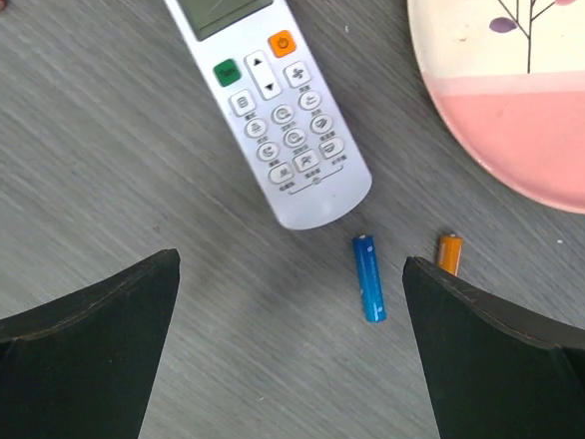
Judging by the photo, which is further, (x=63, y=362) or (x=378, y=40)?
(x=378, y=40)

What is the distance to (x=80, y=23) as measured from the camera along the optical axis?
0.588 ft

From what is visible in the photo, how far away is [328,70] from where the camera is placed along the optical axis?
0.609ft

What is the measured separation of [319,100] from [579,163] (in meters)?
0.132

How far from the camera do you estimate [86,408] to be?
3.37 inches

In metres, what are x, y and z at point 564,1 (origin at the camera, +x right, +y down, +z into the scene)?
(0.127, -0.102, 0.177)

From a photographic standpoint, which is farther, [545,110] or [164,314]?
[545,110]

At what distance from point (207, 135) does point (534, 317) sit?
6.01 inches

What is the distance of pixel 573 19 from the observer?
178mm

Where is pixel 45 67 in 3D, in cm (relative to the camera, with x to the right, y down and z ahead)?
(-11.6, -7.1, 18.1)

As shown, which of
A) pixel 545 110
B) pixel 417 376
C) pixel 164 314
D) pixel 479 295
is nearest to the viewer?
pixel 479 295

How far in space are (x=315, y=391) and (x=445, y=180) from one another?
5.04 inches

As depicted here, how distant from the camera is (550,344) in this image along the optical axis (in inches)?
2.57

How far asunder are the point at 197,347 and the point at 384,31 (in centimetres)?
18.2

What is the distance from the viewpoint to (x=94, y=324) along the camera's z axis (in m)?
0.088

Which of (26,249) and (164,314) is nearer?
(164,314)

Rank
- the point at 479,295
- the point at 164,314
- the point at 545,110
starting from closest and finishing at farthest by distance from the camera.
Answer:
the point at 479,295 < the point at 164,314 < the point at 545,110

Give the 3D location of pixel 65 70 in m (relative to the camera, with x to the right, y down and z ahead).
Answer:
(-0.107, -0.070, 0.182)

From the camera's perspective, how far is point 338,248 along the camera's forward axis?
0.197m

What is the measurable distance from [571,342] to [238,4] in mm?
163

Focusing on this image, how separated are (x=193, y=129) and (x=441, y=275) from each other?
13.1cm

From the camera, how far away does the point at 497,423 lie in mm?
80

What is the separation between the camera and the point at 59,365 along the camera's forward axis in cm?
7.6
